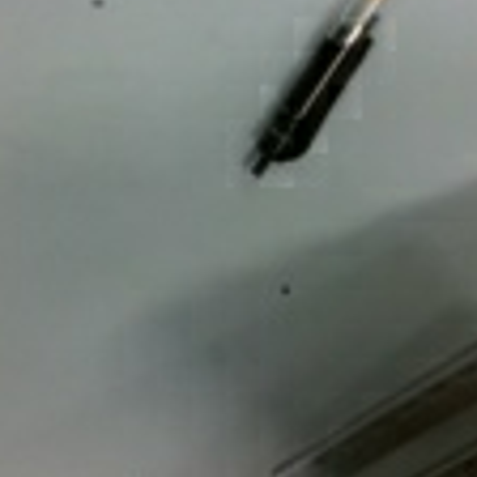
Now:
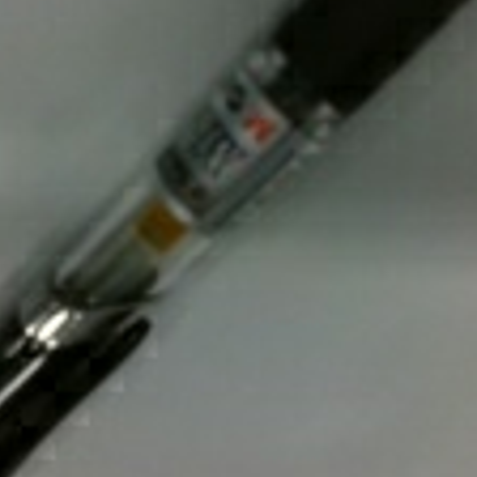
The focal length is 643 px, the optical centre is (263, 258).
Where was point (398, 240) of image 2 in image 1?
out of view
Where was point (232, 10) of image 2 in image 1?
out of view
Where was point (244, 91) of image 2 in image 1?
out of view
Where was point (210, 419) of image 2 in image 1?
[396, 92]
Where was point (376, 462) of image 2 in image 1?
[470, 99]
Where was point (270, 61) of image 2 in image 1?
out of view
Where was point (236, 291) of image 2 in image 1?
[402, 23]
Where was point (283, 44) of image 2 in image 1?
out of view
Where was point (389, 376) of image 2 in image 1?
[470, 51]
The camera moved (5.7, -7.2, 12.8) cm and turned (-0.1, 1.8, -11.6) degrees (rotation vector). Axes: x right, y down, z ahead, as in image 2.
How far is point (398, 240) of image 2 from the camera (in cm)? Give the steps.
In image 1: out of view, so can't triangulate
Depth by eye ≈ 8.2 cm
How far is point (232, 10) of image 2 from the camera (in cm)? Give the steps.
In image 1: out of view, so can't triangulate
Depth by eye ≈ 6.9 cm
